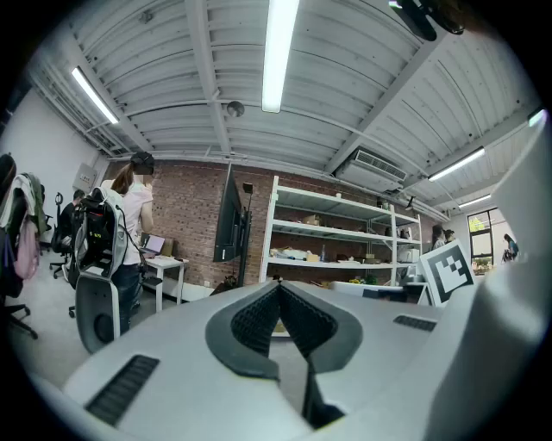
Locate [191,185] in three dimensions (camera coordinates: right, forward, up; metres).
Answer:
(-1.498, 2.028, 0.593)

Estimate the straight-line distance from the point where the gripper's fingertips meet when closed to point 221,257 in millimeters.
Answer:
764

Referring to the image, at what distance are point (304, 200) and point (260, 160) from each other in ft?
3.460

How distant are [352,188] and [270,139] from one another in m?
1.875

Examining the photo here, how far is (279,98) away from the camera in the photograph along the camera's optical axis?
38.72 inches

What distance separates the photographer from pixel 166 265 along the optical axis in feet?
3.839

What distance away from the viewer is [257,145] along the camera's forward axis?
2181 mm

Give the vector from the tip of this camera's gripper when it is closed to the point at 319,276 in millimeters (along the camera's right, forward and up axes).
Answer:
(685, 1847, -889)

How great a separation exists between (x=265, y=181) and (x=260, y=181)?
0.246ft

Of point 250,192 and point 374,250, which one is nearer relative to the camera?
point 250,192

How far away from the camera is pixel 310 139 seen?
189.0 cm

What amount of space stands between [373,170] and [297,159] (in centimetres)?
143.3

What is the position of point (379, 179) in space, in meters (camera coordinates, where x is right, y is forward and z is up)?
(1.940, 2.023, 0.746)

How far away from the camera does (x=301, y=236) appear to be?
2081mm

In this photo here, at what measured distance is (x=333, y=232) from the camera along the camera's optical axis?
1497mm

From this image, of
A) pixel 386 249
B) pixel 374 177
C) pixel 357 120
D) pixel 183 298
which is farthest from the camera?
pixel 386 249

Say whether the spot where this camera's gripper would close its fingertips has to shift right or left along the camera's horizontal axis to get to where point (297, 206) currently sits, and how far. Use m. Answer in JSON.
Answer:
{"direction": "right", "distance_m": 0.338}

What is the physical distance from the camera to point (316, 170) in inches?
88.74

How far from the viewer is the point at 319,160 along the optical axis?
2338mm

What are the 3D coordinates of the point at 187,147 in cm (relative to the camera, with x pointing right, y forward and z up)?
(-185.4, 219.7, 148.9)

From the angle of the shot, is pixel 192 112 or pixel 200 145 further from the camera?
pixel 200 145

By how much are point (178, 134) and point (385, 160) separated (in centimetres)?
393.1

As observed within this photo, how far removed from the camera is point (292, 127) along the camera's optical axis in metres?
1.698

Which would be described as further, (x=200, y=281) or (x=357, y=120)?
(x=200, y=281)

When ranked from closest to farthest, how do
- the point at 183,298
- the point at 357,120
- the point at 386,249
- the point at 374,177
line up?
1. the point at 357,120
2. the point at 183,298
3. the point at 374,177
4. the point at 386,249

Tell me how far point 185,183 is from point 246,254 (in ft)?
5.965

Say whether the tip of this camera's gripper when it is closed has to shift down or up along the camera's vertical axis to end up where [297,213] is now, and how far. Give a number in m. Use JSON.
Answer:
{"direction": "up", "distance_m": 0.152}
